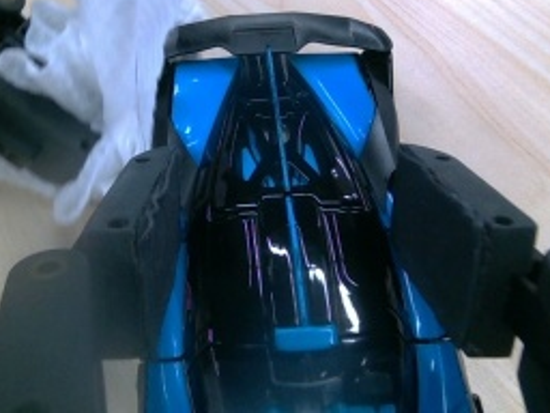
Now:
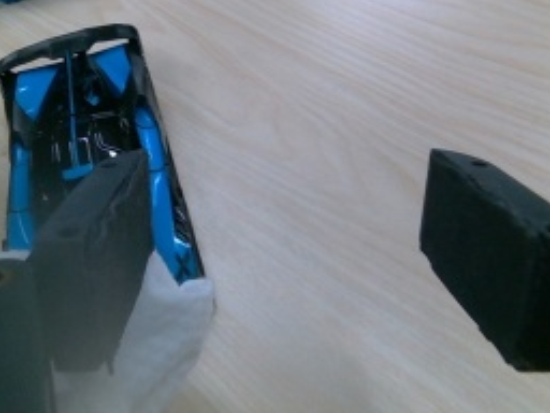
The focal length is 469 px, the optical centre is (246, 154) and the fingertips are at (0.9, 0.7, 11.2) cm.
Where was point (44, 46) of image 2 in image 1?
[221, 27]
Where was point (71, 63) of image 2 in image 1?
[273, 71]
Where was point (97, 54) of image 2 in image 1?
[301, 58]
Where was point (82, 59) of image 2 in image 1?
[279, 61]
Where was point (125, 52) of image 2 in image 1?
[360, 72]
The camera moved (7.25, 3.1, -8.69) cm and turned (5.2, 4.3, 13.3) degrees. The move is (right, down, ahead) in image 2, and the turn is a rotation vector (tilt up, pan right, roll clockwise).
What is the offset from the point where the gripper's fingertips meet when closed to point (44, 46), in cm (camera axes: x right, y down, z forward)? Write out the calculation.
Same point in image 1: (221, 27)
Lens distortion: small
With the camera's turn undone = (221, 27) rotated by (-5.2, -4.3, -13.3) degrees = (163, 83)
Parallax in x = 163 - 44 = 119 px
Pixels from centre = 163 - 246 = -83 px
Depth = (focal length * move right - pixels from centre * move ahead) / parallax = (469 * 7.25 - (-83) * (-8.69)) / 119 = (3400.25 - 721.27) / 119 = 2678.98 / 119 = 22.5 cm
Right of the camera = (x - centre x) * depth / focal length = (44 - 246) * 22.5 / 469 = -9.7 cm
Down from the camera = (y - centre y) * depth / focal length = (46 - 154) * 22.5 / 469 = -5.2 cm
From the fingertips = (right, down, depth) - fingertips = (-9.7, -5.2, 22.5) - (0.9, 0.7, 11.2) = (-10.6, -5.9, 11.3) cm
Between the fingers? no
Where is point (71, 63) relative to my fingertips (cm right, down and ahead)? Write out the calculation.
Same point in image 1: (273, 71)
Lens distortion: small
With the camera's turn undone = (273, 71) rotated by (-5.2, -4.3, -13.3) degrees = (223, 114)
Parallax in x = 223 - 71 = 152 px
Pixels from centre = 223 - 246 = -23 px
Depth = (focal length * move right - pixels from centre * move ahead) / parallax = (469 * 7.25 - (-23) * (-8.69)) / 152 = (3400.25 - 199.87) / 152 = 3200.38 / 152 = 21.1 cm
Right of the camera = (x - centre x) * depth / focal length = (71 - 246) * 21.1 / 469 = -7.9 cm
Down from the camera = (y - centre y) * depth / focal length = (63 - 154) * 21.1 / 469 = -4.1 cm
From the fingertips = (right, down, depth) - fingertips = (-7.9, -4.1, 21.1) - (0.9, 0.7, 11.2) = (-8.8, -4.8, 9.9) cm
Between the fingers? no
